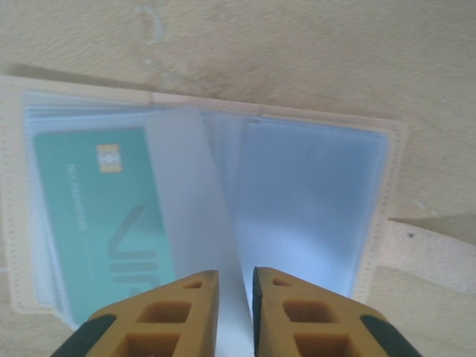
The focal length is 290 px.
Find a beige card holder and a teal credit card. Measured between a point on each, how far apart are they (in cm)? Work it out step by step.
Beige card holder: pixel (13, 87), depth ≈ 11.5 cm
Teal credit card: pixel (113, 252), depth ≈ 12.1 cm
Difference across the image ≈ 7.6 cm
Depth difference = 12.1 − 11.5 = 0.6 cm
Distance = √(difference across the image² + depth difference²) = √(7.6² + 0.6²) = 7.6 cm
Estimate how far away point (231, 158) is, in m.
0.119
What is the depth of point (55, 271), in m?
0.126
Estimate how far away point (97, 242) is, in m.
0.120
